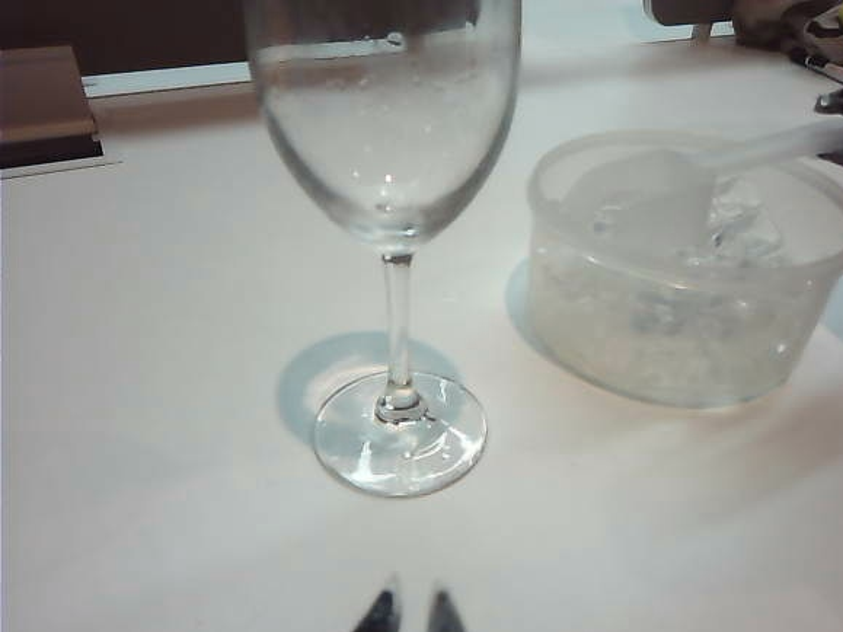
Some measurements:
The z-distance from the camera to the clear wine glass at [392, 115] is 18.3 cm.
